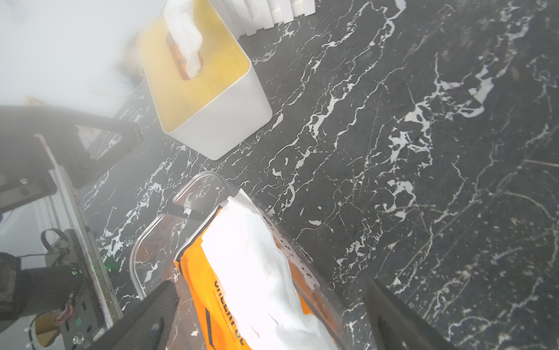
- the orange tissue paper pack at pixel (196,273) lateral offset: 7.3 centimetres to the left.
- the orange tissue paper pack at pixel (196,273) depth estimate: 18.9 centimetres.
